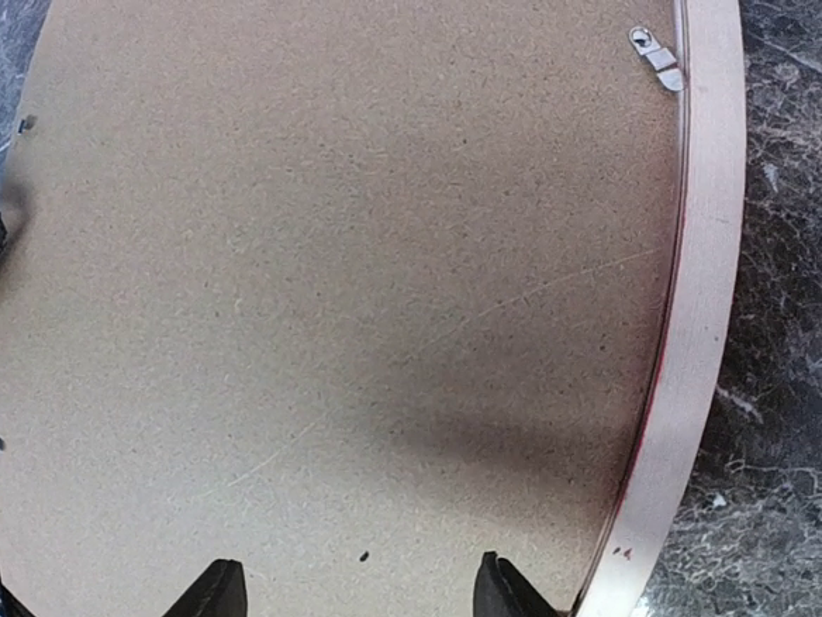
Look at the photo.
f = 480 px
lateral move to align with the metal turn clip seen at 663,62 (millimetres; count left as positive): -83
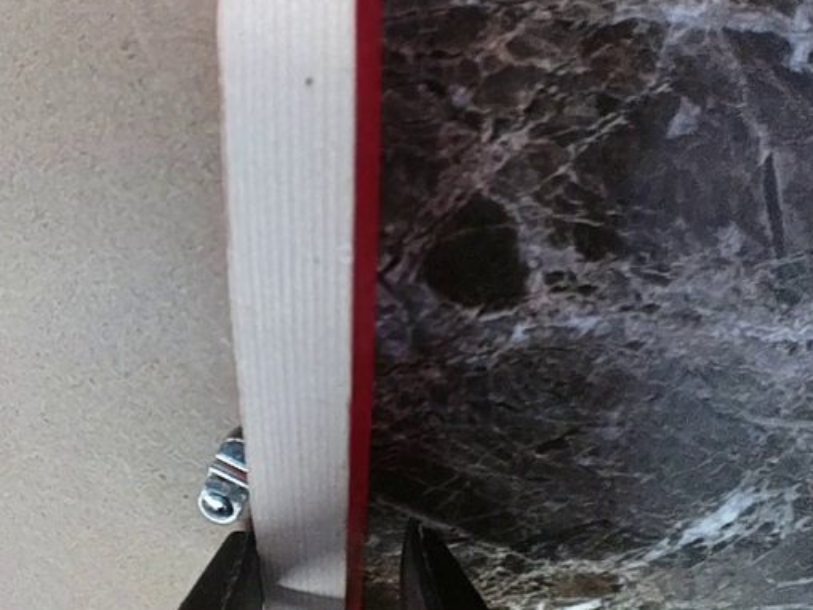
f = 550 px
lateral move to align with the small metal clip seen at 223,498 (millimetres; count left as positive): 21
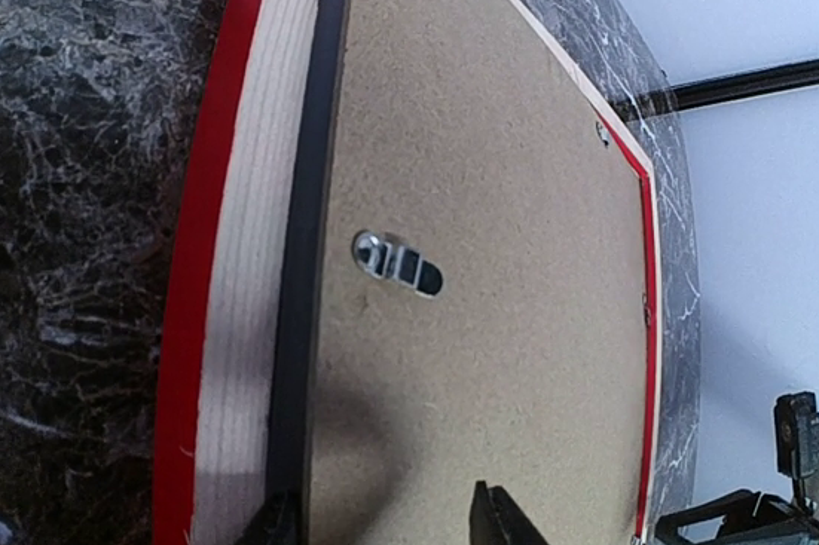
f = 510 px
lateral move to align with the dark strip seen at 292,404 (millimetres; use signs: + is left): 21
